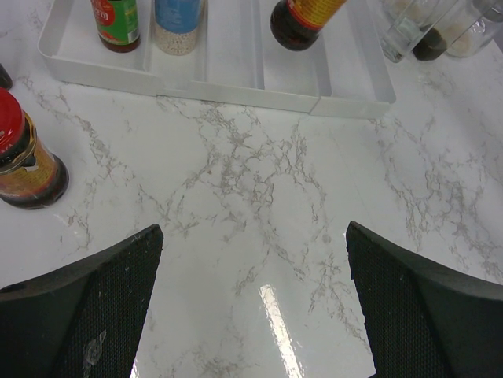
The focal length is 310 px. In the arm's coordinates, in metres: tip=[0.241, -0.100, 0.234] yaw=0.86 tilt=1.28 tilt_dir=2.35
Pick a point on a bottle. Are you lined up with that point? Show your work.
Bottle: at (115, 16)
Where the gripper would land if lowered straight down: (207, 280)
Gap right in the image ≈ -0.134 m
Gap up in the image ≈ 0.299 m
Image right, in the arm's axes = (cos(yaw), sin(yaw)) = (cos(0.86), sin(0.86)) = (0.652, 0.758)
Image up, in the arm's axes = (-sin(yaw), cos(yaw)) = (-0.758, 0.652)
Move = gap right × image right + gap up × image up = -0.134 × (0.652, 0.758) + 0.299 × (-0.758, 0.652) = (-0.314, 0.093) m
Target = tip + move = (0.241, -0.100) + (-0.314, 0.093) = (-0.073, -0.007) m
Distance to move = √((-0.314)² + 0.093²) = 0.327 m
Lined up (within 0.02 m)? 0.327 ≥ 0.02, so no
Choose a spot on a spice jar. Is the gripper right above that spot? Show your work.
Spice jar: at (34, 175)
Where the gripper would land if lowered straight down: (207, 280)
Gap right in the image ≈ -0.168 m
Gap up in the image ≈ 0.080 m
Image right, in the arm's axes = (cos(yaw), sin(yaw)) = (cos(0.86), sin(0.86)) = (0.652, 0.758)
Image up, in the arm's axes = (-sin(yaw), cos(yaw)) = (-0.758, 0.652)
Move = gap right × image right + gap up × image up = -0.168 × (0.652, 0.758) + 0.080 × (-0.758, 0.652) = (-0.170, -0.075) m
Target = tip + move = (0.241, -0.100) + (-0.170, -0.075) = (0.071, -0.175) m
Distance to move = √((-0.170)² + (-0.075)²) = 0.186 m
Lined up (within 0.02 m)? 0.186 ≥ 0.02, so no
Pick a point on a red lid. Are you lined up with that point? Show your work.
Red lid: at (11, 112)
Where the gripper would land if lowered straight down: (207, 280)
Gap right in the image ≈ -0.165 m
Gap up in the image ≈ 0.103 m
Image right, in the arm's axes = (cos(yaw), sin(yaw)) = (cos(0.86), sin(0.86)) = (0.652, 0.758)
Image up, in the arm's axes = (-sin(yaw), cos(yaw)) = (-0.758, 0.652)
Move = gap right × image right + gap up × image up = -0.165 × (0.652, 0.758) + 0.103 × (-0.758, 0.652) = (-0.186, -0.058) m
Target = tip + move = (0.241, -0.100) + (-0.186, -0.058) = (0.055, -0.158) m
Distance to move = √((-0.186)² + (-0.058)²) = 0.195 m
Lined up (within 0.02 m)? 0.195 ≥ 0.02, so no
